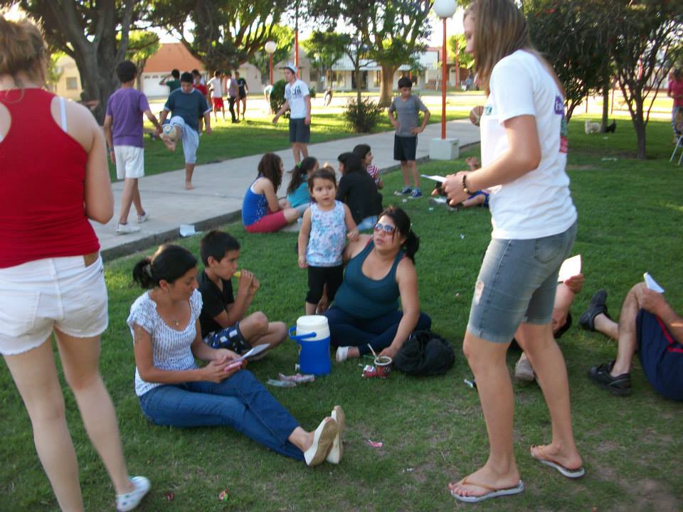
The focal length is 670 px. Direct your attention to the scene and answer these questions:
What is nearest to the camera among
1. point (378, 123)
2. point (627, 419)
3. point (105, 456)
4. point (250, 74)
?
point (105, 456)

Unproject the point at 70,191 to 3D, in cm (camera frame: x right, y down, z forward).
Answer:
(-94, -22, 233)

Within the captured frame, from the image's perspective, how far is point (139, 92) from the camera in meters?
7.77

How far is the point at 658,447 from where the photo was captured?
3.23 metres

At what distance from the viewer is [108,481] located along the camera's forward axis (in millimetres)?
3012

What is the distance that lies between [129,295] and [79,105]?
3.37m

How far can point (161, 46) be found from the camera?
69.0 m

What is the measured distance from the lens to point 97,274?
245 cm

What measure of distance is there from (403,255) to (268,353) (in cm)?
109

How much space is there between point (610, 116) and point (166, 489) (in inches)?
974

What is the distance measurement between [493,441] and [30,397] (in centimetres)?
182

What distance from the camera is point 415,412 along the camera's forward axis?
3.63 metres

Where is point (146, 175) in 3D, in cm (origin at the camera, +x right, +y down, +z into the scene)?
(-338, -140, 1166)

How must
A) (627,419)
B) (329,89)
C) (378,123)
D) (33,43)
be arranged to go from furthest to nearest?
(329,89), (378,123), (627,419), (33,43)

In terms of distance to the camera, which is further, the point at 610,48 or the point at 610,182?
the point at 610,48

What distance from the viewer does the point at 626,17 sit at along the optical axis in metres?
12.5

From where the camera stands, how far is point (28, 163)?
2.21 metres

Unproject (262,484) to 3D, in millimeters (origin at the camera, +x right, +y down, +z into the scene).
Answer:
(-348, 1013, 2975)

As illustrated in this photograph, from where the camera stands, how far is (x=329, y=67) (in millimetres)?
37938

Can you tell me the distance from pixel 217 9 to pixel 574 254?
752 inches

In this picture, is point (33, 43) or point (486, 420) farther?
point (486, 420)

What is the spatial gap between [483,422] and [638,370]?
1.24m
